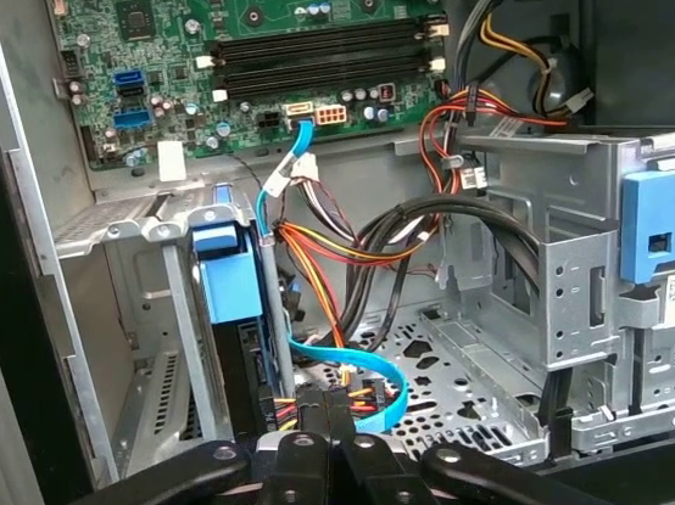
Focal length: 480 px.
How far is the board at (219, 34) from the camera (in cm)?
30.7
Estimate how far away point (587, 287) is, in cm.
21.2
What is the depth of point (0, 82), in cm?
15.6
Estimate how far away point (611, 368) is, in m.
0.227
